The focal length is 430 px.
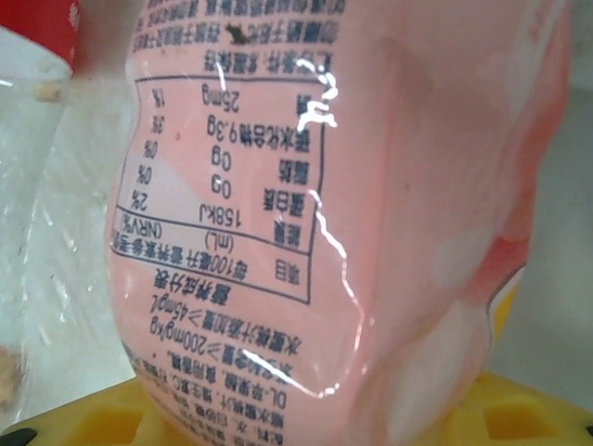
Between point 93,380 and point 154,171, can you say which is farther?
point 93,380

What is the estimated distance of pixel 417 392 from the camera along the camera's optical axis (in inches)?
2.27

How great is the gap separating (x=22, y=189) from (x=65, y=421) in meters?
0.093

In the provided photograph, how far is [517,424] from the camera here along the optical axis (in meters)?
0.065

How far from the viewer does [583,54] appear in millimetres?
109

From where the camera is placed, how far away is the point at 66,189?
5.08 inches

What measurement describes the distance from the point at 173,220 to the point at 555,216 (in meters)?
0.100

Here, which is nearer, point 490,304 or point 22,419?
point 490,304

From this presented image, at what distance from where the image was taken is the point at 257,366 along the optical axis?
0.053m

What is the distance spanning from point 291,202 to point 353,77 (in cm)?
1.6

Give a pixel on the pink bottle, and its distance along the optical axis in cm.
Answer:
(314, 195), 5.0 cm

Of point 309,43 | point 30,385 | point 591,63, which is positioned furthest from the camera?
point 30,385

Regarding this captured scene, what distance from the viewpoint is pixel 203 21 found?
5.6 centimetres

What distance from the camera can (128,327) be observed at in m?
0.063

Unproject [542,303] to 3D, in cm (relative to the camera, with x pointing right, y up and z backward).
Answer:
(6.5, -2.1, -11.1)

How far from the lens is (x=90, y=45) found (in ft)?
0.419

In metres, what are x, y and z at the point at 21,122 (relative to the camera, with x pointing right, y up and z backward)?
(-0.085, 0.031, -0.131)

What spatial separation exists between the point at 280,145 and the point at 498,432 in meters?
0.054
